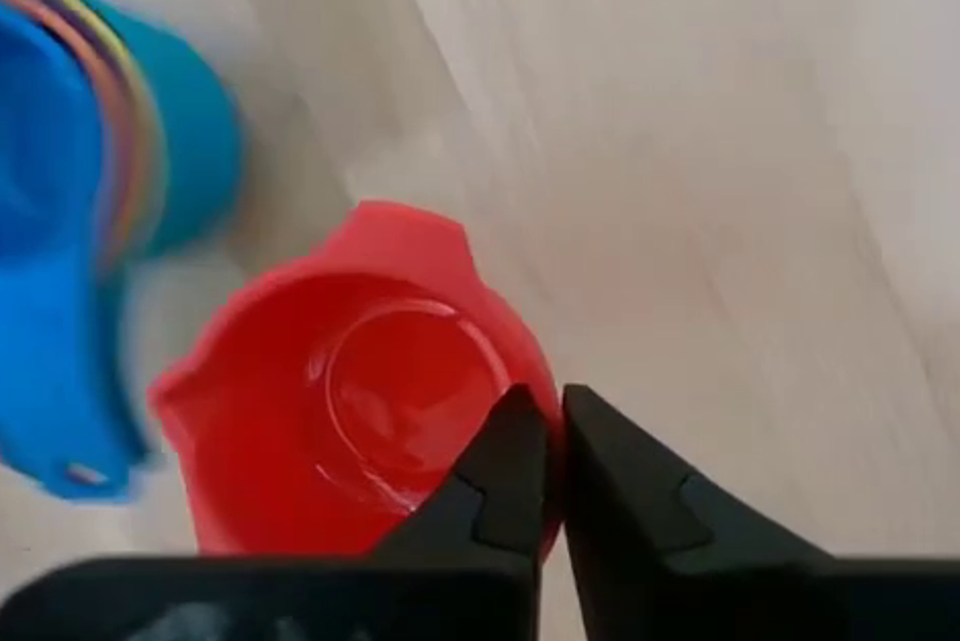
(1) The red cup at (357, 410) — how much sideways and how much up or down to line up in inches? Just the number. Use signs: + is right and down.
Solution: [-1.4, 0.3]
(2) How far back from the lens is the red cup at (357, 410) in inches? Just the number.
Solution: 5.0
